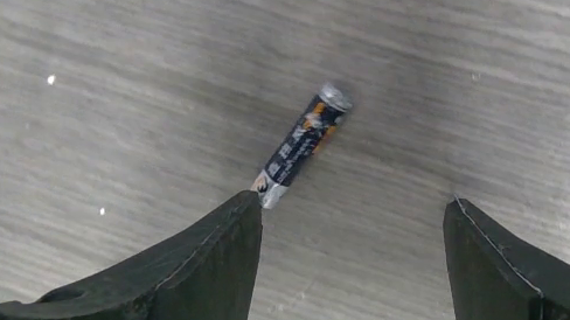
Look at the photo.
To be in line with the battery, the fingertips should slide 0.8 cm to the left.
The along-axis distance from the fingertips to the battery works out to 2.1 cm.
